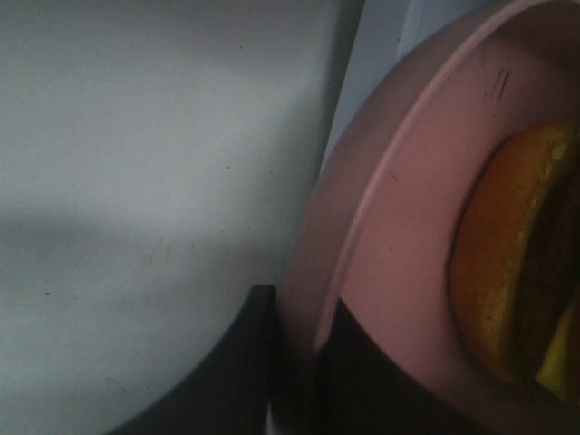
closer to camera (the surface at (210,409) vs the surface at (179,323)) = the surface at (210,409)
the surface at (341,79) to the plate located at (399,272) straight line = 11 cm
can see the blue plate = N
